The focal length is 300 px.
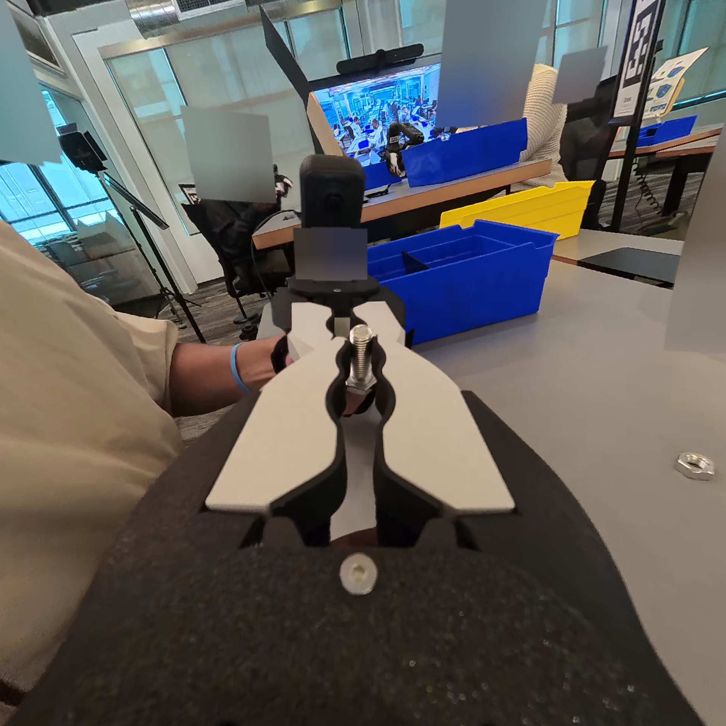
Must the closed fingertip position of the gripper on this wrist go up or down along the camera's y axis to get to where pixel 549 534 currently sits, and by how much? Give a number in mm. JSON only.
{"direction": "down", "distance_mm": 42}

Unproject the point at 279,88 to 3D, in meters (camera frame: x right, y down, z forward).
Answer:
(-1.069, -3.516, 3.904)

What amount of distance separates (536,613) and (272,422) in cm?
6.7

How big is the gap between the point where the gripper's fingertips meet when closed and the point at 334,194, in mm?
128

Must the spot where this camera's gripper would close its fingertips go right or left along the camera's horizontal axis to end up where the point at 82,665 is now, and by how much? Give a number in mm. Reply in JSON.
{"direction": "left", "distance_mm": 39}

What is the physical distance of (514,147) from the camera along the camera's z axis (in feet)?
2.83

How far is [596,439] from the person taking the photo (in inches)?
9.42

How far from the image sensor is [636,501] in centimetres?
19.4

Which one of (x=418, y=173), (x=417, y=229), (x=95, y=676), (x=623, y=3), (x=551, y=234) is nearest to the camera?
(x=95, y=676)

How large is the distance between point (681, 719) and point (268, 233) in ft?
2.61

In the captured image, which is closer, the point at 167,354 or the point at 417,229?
the point at 167,354

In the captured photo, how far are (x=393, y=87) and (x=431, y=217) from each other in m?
3.58

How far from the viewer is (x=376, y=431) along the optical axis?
0.978 ft

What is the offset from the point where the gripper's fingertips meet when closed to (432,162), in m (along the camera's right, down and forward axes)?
(0.189, -0.539, 0.688)

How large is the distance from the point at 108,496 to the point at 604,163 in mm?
1709

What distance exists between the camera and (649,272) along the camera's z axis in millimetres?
452

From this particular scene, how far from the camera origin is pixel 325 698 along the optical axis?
1.49 inches

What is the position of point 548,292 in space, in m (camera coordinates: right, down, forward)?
(0.287, -0.109, 0.471)

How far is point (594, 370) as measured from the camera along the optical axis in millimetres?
305

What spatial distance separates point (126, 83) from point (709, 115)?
26.345 feet

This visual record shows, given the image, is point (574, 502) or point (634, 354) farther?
point (634, 354)

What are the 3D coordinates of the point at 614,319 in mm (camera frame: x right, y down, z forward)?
(307, -53, 371)

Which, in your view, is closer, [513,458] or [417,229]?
[513,458]

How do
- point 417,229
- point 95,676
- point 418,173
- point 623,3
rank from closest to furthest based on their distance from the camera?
point 95,676 → point 417,229 → point 418,173 → point 623,3

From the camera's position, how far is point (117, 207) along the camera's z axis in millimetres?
3625

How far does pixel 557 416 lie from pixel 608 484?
0.230 ft

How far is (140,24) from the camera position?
3.02 meters
